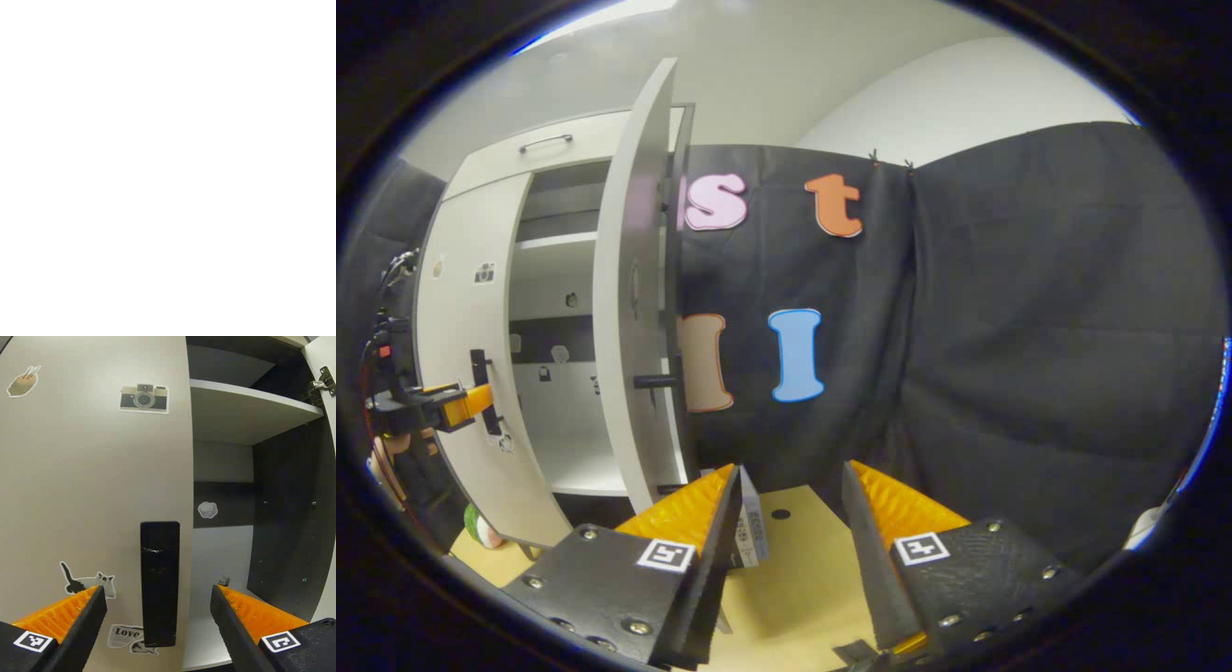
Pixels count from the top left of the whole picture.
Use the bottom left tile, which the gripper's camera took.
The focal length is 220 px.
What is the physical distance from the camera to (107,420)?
6.76 inches

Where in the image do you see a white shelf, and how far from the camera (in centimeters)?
(241, 410), 28.1 centimeters

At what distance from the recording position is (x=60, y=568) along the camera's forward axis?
0.562 ft

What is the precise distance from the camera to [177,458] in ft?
0.61

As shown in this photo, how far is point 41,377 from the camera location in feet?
0.50

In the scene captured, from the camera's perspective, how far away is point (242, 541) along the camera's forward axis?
1.623 ft

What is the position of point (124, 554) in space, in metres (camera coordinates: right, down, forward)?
(-0.038, 0.051, 0.183)

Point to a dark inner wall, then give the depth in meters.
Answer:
(288, 519), 0.361 meters

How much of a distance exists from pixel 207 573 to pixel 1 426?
0.50 meters

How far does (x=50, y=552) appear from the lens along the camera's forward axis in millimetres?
169

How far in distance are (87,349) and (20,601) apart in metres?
0.31

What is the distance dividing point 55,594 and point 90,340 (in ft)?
1.00

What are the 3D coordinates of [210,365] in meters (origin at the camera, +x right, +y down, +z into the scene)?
(0.095, -0.330, 0.361)

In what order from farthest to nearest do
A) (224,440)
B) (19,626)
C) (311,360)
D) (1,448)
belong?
1. (224,440)
2. (311,360)
3. (1,448)
4. (19,626)

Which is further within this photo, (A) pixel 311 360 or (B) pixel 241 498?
(B) pixel 241 498

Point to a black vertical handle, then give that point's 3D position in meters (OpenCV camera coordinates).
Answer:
[160,581], at (-0.006, 0.072, 0.164)

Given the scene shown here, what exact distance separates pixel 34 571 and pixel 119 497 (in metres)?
0.12

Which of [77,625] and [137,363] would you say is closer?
[77,625]

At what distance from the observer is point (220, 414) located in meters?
0.30

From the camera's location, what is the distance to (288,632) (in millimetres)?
69
